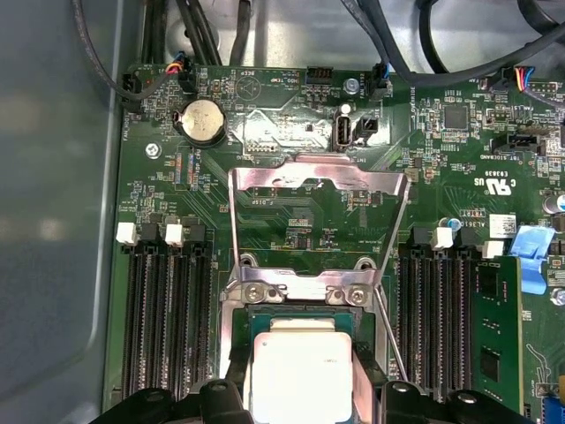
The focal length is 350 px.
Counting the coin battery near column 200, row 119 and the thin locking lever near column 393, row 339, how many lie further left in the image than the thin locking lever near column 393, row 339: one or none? one
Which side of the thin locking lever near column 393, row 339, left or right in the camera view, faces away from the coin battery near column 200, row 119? right
